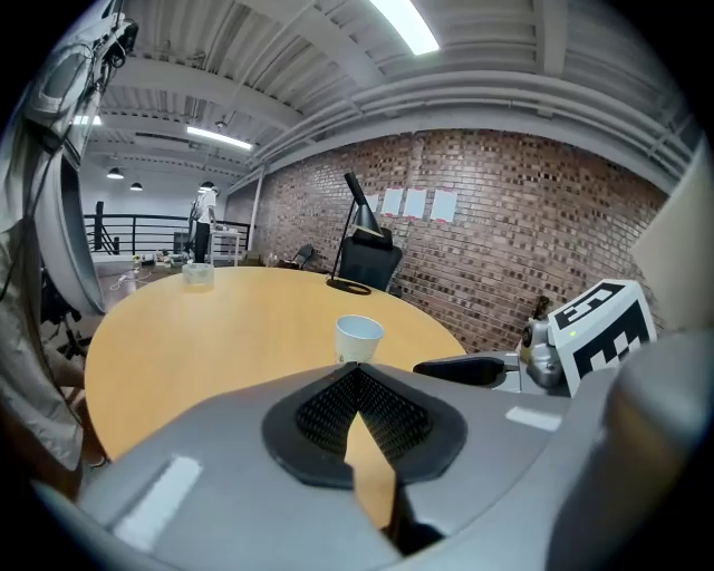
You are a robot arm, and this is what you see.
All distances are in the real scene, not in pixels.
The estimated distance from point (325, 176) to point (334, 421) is 301.2 cm.
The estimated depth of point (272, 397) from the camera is 6.6 cm.
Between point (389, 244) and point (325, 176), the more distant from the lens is point (325, 176).
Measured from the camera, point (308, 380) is 8.4 cm away.
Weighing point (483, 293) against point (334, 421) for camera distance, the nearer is point (334, 421).
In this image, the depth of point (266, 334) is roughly 31.0 cm.
